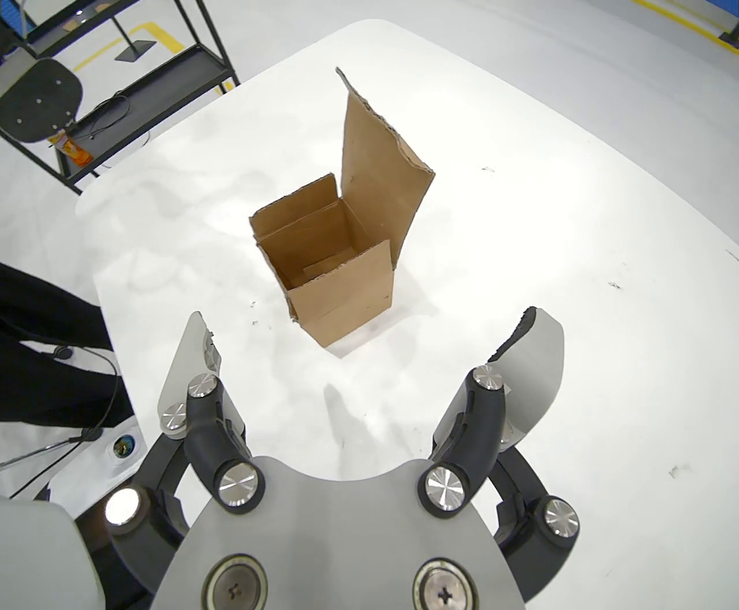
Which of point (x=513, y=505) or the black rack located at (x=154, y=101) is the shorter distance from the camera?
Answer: Point (x=513, y=505).
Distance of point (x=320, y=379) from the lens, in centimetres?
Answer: 25.7 cm.
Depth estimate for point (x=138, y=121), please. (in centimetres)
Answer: 107.3 cm.
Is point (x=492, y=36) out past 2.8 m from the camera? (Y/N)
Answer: N.
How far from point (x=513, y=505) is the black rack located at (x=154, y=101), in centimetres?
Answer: 159.7 cm.
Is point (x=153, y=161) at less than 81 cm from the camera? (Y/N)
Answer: Y.
